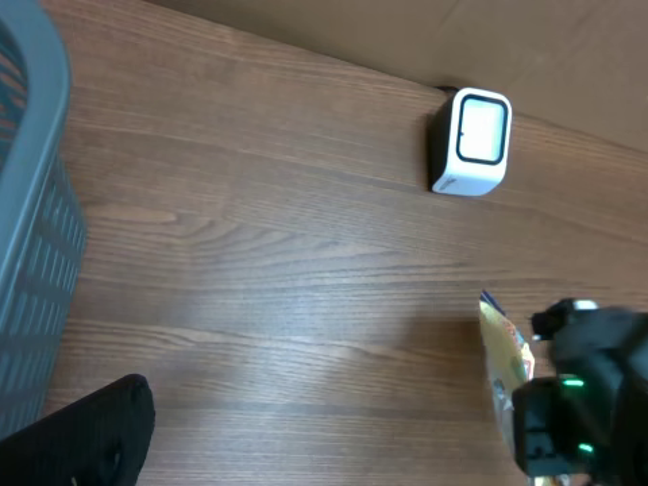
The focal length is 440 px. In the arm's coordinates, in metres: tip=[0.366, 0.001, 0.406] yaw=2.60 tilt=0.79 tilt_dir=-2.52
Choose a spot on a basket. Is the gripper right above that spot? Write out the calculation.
Basket: at (11, 211)
Going straight down, the gripper lands at: (227, 363)
Offset right in the picture ≈ -0.119 m
Offset up in the picture ≈ 0.070 m
Picture right, in the arm's axes = (cos(yaw), sin(yaw)) = (cos(2.60), sin(2.60)) = (-0.857, 0.516)
Picture up, in the arm's axes = (-sin(yaw), cos(yaw)) = (-0.516, -0.857)
Move = offset right * picture right + offset up * picture up = -0.119 * (-0.857, 0.516) + 0.070 * (-0.516, -0.857) = (0.066, -0.121) m
Target = tip + move = (0.366, 0.001) + (0.066, -0.121) = (0.432, -0.120) m
Distance to move = sqrt(0.066^2 + (-0.121)^2) = 0.138 m
Lined up (within 0.02 m)? 0.138 >= 0.02, so no
